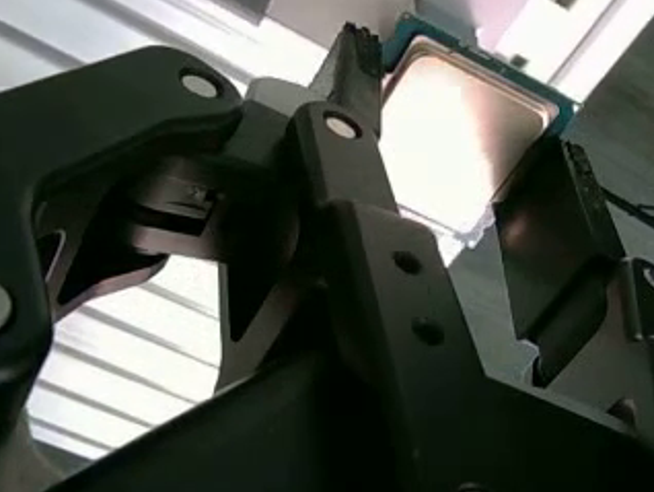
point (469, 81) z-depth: 5 inches
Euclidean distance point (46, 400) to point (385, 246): 21 inches
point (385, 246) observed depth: 4 inches
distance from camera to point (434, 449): 3 inches
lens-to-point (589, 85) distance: 16 inches
